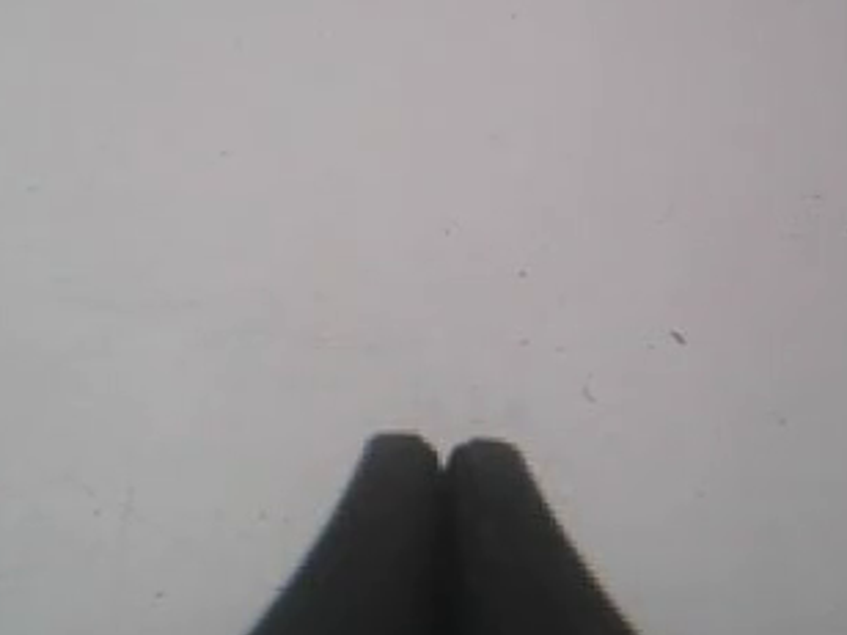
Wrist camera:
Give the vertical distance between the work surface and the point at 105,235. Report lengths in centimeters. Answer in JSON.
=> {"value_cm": 0.0}
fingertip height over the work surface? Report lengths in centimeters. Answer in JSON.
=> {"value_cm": 16.0}
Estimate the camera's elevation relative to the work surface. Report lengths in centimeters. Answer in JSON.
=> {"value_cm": 25.7}
